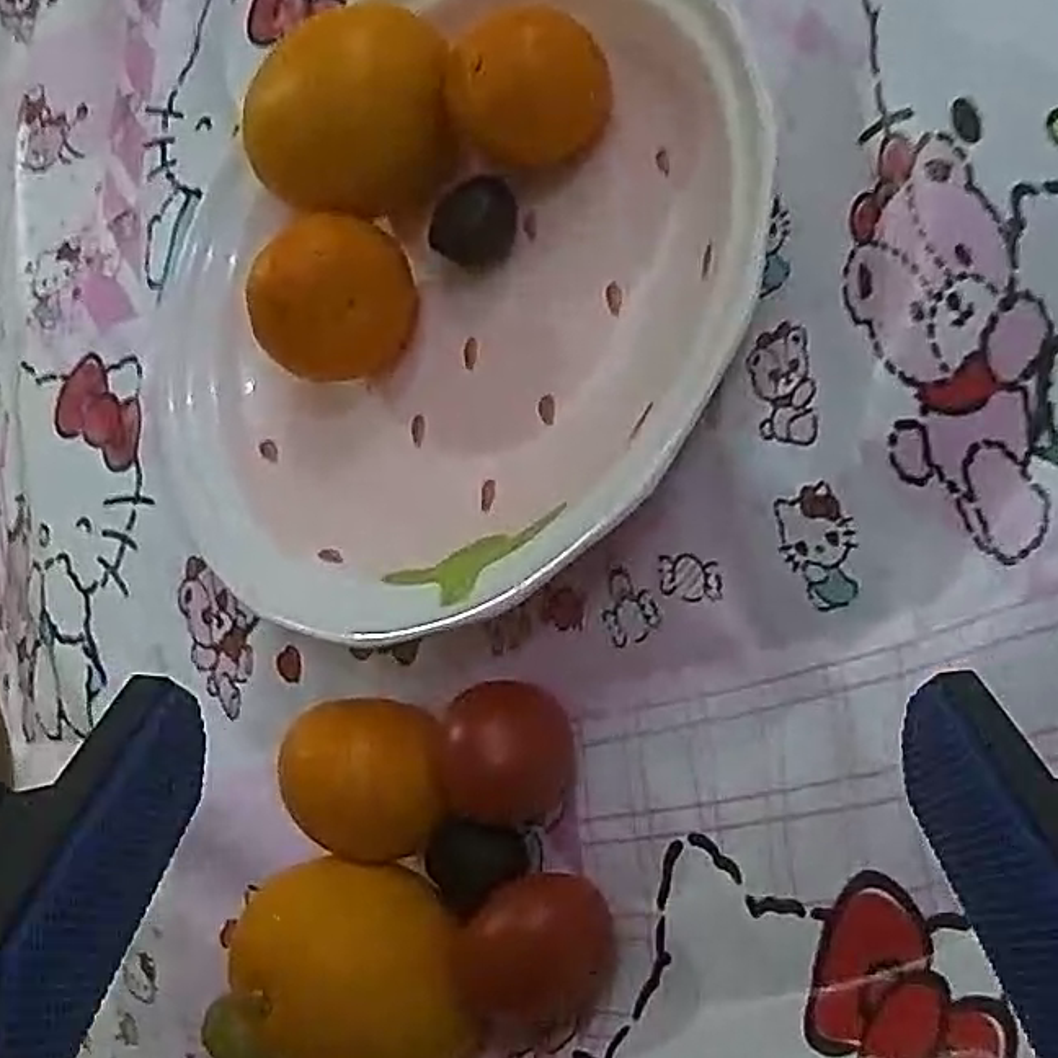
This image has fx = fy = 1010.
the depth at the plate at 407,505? roughly 25.5 centimeters
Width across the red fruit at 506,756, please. roughly 3.0 centimeters
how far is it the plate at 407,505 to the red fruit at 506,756 roughly 7.5 centimeters
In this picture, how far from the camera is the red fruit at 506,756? roughly 20.5 centimeters
